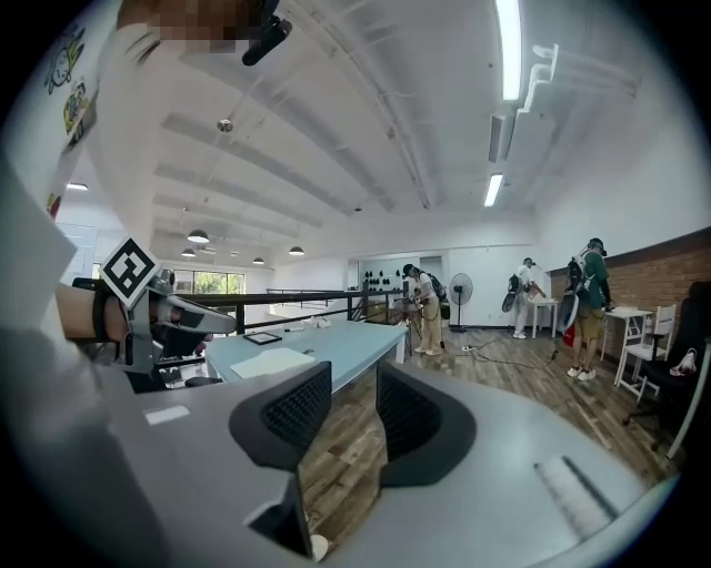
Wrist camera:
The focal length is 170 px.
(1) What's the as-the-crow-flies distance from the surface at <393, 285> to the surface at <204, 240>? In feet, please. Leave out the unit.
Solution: 18.2
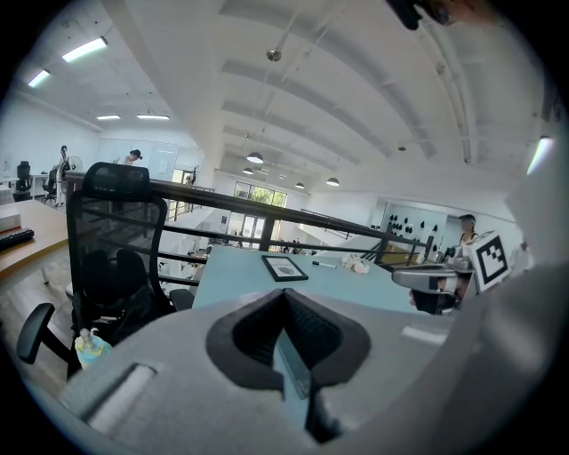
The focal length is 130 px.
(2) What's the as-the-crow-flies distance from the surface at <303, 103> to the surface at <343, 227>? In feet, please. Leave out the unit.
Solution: 11.4
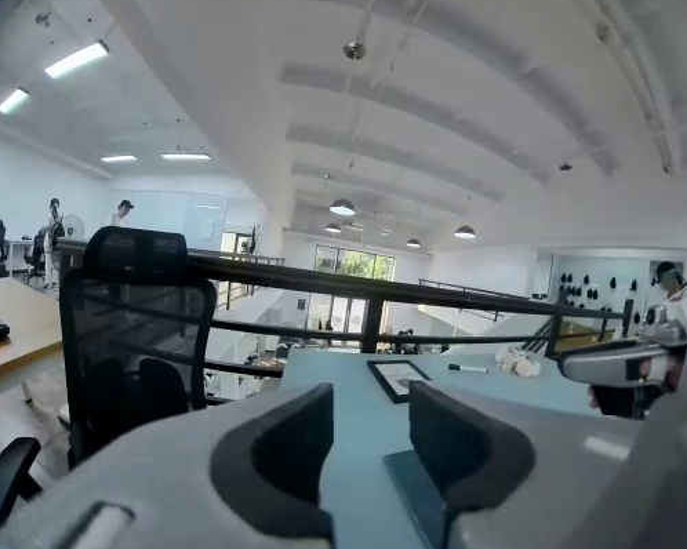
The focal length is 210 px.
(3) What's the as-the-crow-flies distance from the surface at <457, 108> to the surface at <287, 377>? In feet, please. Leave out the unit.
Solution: 12.6
